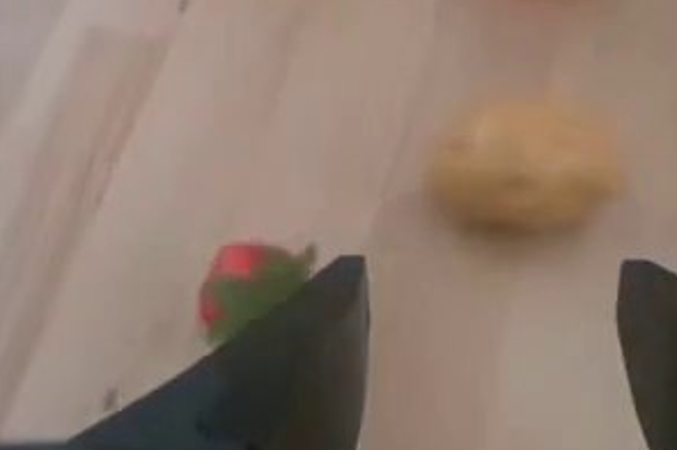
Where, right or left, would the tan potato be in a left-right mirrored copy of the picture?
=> left
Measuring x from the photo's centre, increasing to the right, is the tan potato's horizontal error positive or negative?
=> positive
